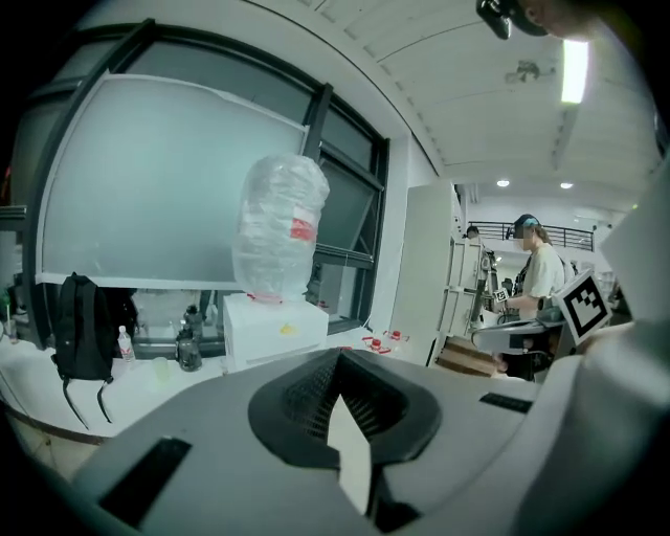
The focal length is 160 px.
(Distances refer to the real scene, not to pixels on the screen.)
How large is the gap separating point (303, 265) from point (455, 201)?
156.6 cm

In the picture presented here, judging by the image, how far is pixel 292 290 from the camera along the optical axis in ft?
1.51

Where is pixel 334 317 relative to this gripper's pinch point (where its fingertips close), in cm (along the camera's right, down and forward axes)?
(-3.9, 47.6, 151.9)

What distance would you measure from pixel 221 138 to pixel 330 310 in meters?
1.64

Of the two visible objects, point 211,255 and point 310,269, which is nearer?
point 310,269

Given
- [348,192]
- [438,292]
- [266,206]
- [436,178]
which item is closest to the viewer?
[266,206]

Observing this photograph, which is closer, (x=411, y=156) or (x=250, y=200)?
(x=250, y=200)

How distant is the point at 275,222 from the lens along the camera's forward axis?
1.313 feet

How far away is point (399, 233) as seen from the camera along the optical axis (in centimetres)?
144.0

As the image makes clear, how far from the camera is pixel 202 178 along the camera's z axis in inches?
25.72

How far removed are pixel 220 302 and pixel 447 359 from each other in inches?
91.17

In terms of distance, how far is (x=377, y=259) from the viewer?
62.43 inches

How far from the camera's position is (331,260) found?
124.3 centimetres

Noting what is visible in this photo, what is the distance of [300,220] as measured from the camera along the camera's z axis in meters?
0.44

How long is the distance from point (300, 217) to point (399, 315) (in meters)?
1.29

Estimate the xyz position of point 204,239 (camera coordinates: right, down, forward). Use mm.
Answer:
(-739, -159, 725)

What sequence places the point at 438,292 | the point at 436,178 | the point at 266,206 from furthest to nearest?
the point at 436,178, the point at 438,292, the point at 266,206

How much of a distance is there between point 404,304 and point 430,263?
42.8 centimetres

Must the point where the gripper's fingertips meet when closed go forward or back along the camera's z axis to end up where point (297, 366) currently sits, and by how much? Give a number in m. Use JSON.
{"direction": "back", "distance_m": 0.031}

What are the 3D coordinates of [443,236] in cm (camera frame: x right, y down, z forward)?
(87.0, -26.1, 114.8)

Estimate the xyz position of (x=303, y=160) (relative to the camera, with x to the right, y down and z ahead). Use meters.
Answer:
(-0.103, -0.324, 0.419)

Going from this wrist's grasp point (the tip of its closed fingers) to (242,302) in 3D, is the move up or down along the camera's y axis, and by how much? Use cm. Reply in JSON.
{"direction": "down", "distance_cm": 5.5}

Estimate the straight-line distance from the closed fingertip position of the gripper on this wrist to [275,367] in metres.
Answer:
0.05

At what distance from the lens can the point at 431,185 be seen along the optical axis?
1.23 m

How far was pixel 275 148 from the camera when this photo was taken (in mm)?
895

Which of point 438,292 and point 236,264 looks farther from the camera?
point 438,292

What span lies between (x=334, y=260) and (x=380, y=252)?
56.6cm
